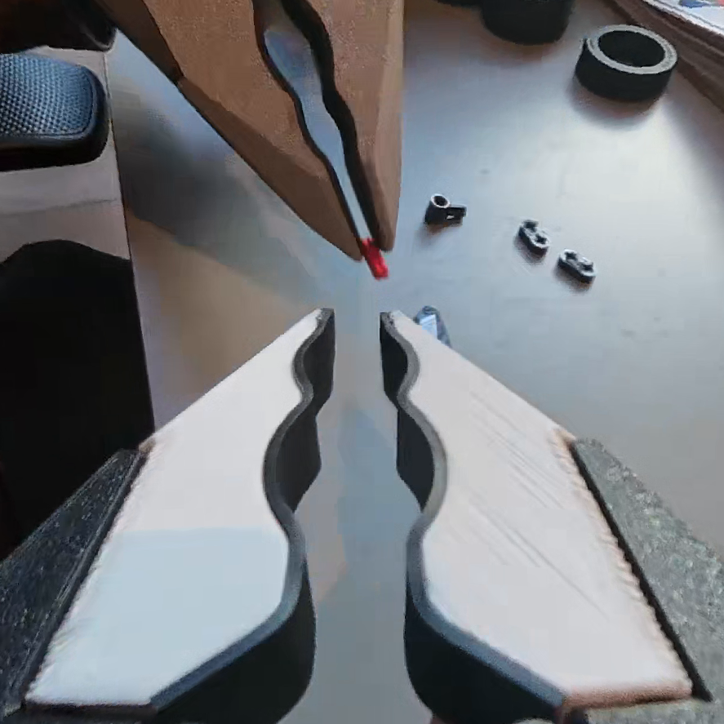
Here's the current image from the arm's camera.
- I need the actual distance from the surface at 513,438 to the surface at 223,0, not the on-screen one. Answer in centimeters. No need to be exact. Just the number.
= 13
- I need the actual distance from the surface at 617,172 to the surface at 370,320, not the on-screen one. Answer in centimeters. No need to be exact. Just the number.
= 13
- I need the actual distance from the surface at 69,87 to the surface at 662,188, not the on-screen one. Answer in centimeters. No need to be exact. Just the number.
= 28
